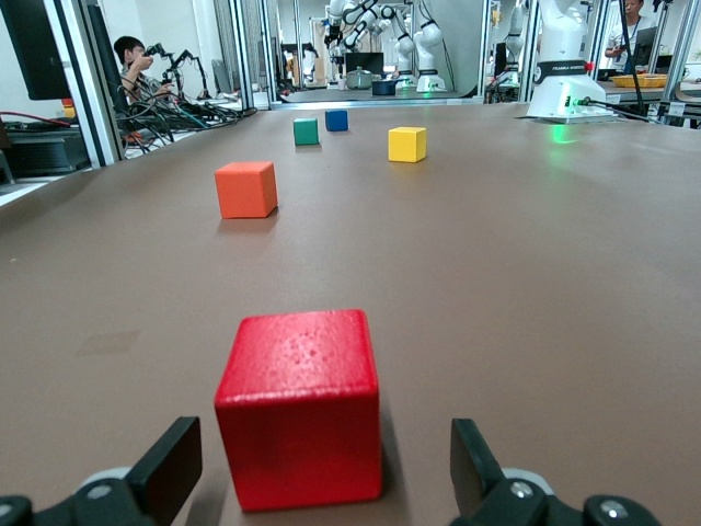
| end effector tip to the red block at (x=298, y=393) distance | 4cm. |
